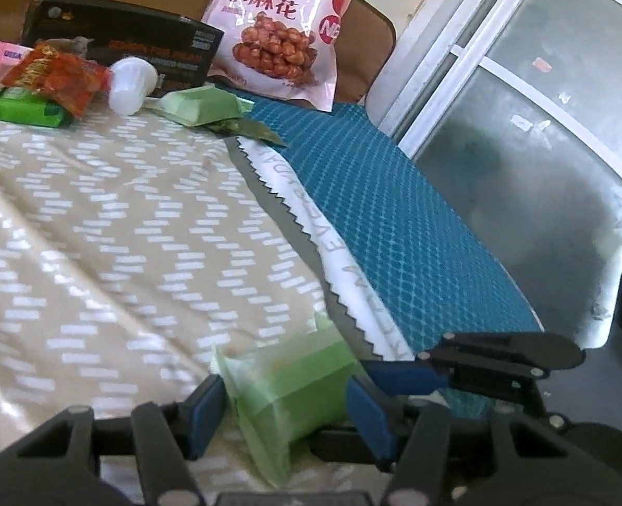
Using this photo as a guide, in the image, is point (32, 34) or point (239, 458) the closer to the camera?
point (239, 458)

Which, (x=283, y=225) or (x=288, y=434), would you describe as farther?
(x=283, y=225)

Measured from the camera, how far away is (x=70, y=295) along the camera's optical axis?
146mm

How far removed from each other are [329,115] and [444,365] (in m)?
0.457

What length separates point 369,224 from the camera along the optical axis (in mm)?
349

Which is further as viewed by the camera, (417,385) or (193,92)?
(193,92)

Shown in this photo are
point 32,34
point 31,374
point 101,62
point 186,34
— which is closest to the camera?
point 31,374

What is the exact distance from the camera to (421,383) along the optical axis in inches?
7.55

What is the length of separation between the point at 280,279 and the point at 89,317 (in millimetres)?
115

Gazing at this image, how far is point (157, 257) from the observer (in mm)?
191

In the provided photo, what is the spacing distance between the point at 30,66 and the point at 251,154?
8.12 inches

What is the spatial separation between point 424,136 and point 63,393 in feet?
2.354

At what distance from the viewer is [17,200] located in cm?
16.1

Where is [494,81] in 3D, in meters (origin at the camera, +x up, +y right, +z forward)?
(0.316, 0.331, 0.599)

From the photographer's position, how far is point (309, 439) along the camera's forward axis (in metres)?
0.146

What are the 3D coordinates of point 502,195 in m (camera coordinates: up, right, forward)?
(0.106, 0.331, 0.610)

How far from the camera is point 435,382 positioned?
0.191 meters

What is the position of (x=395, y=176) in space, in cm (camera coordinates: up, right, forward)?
(10.1, 11.1, 49.2)

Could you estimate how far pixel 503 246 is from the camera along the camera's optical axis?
614mm

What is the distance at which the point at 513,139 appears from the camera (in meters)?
0.587

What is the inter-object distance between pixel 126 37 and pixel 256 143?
165 mm

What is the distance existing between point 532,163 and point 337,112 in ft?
1.106

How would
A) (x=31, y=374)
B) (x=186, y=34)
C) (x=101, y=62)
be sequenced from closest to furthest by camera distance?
(x=31, y=374), (x=101, y=62), (x=186, y=34)
